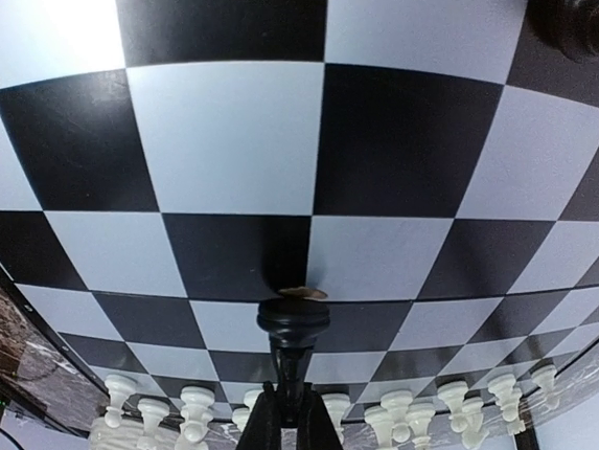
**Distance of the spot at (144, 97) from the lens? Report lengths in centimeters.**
~5.3 cm.

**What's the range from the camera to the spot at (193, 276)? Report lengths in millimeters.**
~87 mm.

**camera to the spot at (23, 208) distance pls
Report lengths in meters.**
~0.069 m.

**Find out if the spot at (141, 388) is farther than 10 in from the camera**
No.

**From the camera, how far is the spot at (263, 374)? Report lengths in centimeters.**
~13.2 cm.

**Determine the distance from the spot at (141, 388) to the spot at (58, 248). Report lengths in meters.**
~0.106 m.

